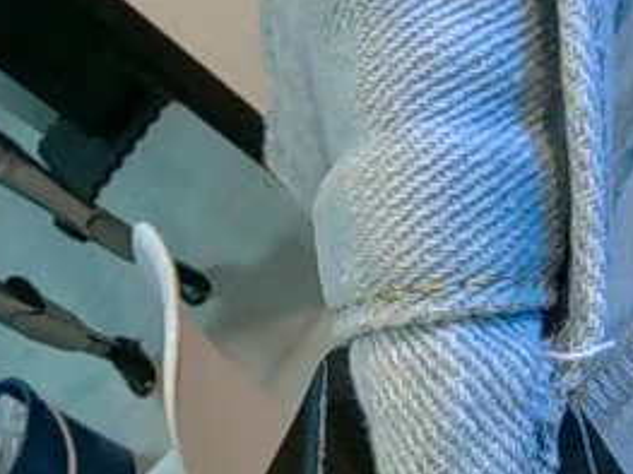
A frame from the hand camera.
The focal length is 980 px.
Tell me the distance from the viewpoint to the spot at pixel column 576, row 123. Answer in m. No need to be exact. 0.07 m.
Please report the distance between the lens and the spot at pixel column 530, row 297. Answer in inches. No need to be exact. 3 in.
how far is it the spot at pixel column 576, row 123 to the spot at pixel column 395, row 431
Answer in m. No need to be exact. 0.03 m.
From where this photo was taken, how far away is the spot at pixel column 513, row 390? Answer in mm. 70 mm.
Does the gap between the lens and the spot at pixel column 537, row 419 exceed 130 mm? No.
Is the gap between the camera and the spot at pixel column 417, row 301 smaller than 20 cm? Yes.
